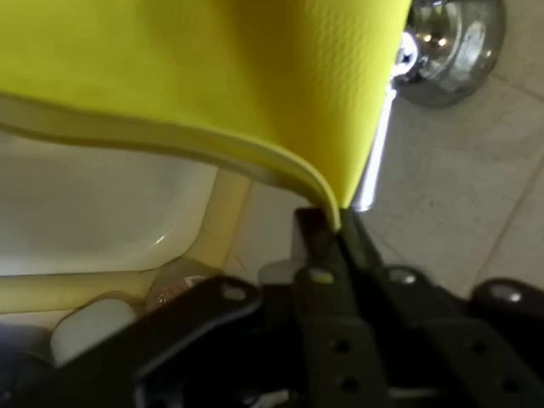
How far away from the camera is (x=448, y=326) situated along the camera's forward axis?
4.23 inches

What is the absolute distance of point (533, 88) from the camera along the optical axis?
29.8 centimetres

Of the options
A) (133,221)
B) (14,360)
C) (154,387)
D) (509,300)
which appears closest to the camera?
(154,387)

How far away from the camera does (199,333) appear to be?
0.349 feet

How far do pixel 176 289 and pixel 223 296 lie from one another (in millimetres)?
374

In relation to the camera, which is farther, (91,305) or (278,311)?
(91,305)

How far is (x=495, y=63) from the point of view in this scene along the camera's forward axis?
0.314 metres

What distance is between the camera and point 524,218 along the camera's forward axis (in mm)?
301

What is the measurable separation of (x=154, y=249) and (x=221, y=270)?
0.058 meters

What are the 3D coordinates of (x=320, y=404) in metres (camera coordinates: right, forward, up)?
(0.006, 0.085, -0.026)

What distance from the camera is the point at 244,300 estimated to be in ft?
0.386

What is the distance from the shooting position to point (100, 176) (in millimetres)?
553

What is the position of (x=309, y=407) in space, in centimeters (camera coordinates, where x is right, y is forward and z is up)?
(0.5, 8.6, -2.7)

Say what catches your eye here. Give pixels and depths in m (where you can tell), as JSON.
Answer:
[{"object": "faucet fitting", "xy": [448, 36], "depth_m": 0.311}, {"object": "yellow glove", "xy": [179, 36]}]

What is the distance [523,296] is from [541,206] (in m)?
0.187

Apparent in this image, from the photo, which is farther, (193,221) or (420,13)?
(193,221)

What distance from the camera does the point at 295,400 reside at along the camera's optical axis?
0.313ft

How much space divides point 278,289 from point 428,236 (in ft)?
0.753
